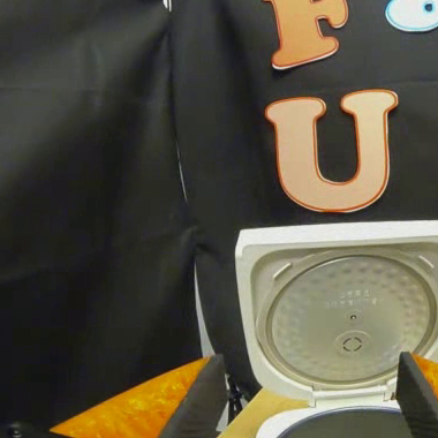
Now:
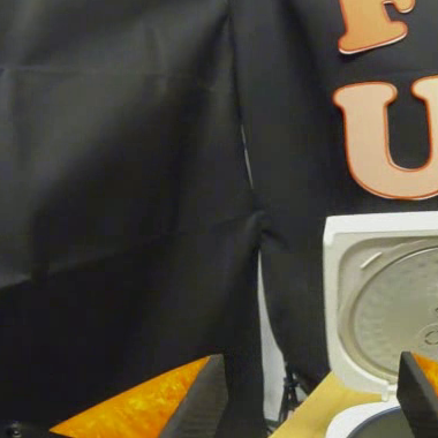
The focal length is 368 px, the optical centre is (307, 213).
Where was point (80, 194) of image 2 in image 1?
[17, 208]
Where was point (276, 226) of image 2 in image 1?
[210, 240]
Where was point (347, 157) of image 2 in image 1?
[278, 171]
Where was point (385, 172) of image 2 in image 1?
[315, 185]
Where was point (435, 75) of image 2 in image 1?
[363, 89]
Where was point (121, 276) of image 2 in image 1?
[58, 289]
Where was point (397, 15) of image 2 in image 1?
[329, 30]
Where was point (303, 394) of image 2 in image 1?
[245, 401]
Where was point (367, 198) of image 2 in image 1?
[297, 212]
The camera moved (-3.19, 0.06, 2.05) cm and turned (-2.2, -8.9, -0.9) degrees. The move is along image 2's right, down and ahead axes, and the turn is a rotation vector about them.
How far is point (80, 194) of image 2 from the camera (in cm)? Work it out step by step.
In image 1: (17, 208)
Lens distortion: too large to triangulate
Depth by eye ≈ 58.0 cm
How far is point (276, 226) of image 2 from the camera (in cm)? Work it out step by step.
In image 1: (210, 240)
Lens distortion: too large to triangulate
Depth by eye ≈ 110.1 cm
